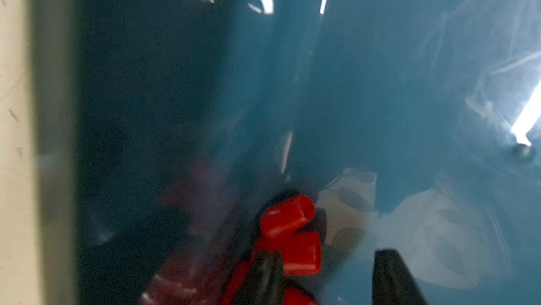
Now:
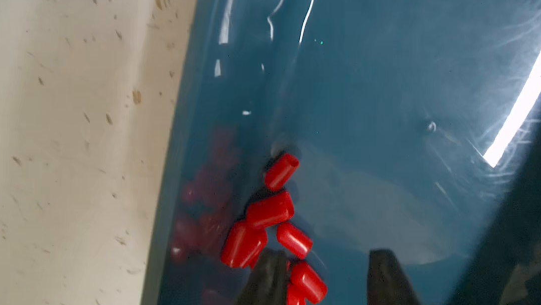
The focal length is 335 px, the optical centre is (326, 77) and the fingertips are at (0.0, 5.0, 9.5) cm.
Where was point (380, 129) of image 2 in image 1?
[446, 154]
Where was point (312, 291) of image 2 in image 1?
out of view
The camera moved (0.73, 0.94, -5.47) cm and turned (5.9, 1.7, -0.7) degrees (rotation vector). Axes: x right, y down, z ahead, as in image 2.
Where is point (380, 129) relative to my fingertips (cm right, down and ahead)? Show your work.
In image 1: (446, 154)
Lens distortion: small
Corrected for the turn = (446, 154) rotated by (-5.9, -1.7, 0.7) degrees = (437, 192)
Shift in y = 192 - 129 = 63 px
Pixels from centre = 192 - 77 = 115 px
Depth = (focal length · move down - pixels from centre · move ahead) / shift = (335 · 0.94 - 115 · (-5.47)) / 63 = (314.9 - (-629.05)) / 63 = 943.95 / 63 = 15.0 cm
Right of the camera = (x - centre x) · depth / focal length = (380 - 326) · 15.0 / 335 = 2.4 cm
Down from the camera = (y - centre y) · depth / focal length = (129 - 77) · 15.0 / 335 = 2.3 cm
From the fingertips = (right, down, depth) - fingertips = (2.4, 2.3, 15.0) - (0.0, 5.0, 9.5) = (2.4, -2.7, 5.5) cm
Between the fingers? no
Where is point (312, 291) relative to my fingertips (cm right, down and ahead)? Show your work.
In image 1: out of view, so can't triangulate
Estimated depth ≈ 16.5 cm
Right of the camera ≈ -0.7 cm
Down from the camera ≈ 9.9 cm
From the fingertips = (right, down, depth) - fingertips = (-0.7, 9.9, 16.5) - (0.0, 5.0, 9.5) = (-0.7, 4.9, 7.0) cm
Between the fingers? no
